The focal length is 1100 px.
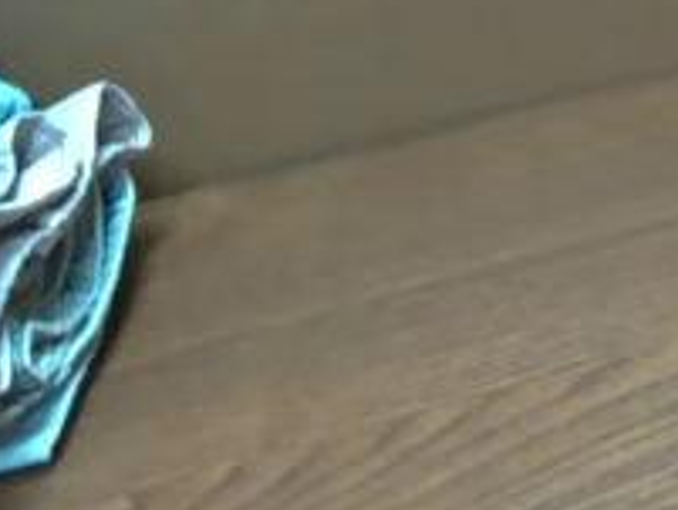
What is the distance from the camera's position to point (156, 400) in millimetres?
467

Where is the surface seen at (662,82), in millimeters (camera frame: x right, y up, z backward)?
(185, 99, -607)

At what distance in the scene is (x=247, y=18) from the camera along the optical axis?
1.931ft

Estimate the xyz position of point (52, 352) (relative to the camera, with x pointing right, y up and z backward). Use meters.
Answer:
(-0.106, -0.037, -0.458)

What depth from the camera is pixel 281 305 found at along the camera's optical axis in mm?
505

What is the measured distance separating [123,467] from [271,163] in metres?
0.243

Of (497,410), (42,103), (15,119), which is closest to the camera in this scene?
(497,410)

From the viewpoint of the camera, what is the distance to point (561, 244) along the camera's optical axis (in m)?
0.485

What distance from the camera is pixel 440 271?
493 millimetres

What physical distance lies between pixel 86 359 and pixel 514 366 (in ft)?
0.593

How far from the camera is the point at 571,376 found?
1.319ft

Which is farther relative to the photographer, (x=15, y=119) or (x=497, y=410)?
(x=15, y=119)

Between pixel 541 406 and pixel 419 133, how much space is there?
267 millimetres

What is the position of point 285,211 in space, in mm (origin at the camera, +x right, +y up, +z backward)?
(-25, 23, -590)

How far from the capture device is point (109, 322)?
534 mm

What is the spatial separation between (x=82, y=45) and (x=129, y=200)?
102mm

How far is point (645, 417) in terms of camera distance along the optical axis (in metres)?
0.371

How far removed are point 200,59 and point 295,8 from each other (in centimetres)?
5.7

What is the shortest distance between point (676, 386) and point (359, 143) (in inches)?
11.58

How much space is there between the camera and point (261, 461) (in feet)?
1.360

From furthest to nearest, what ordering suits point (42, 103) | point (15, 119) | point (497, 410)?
point (42, 103)
point (15, 119)
point (497, 410)
